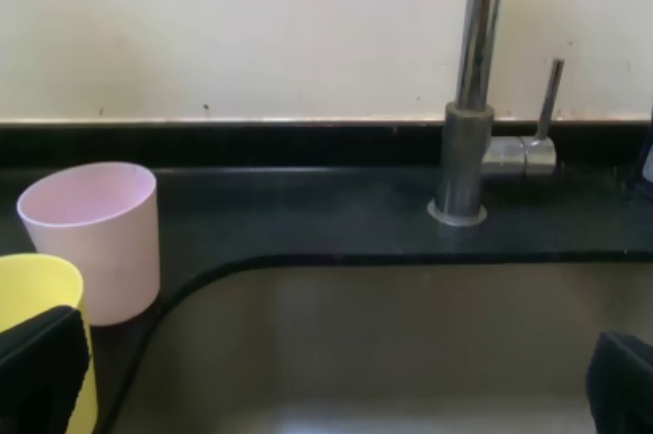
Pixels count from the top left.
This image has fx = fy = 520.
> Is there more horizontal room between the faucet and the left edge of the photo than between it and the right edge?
yes
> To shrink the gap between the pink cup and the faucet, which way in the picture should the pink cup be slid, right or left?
right
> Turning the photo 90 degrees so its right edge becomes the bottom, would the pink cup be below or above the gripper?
above
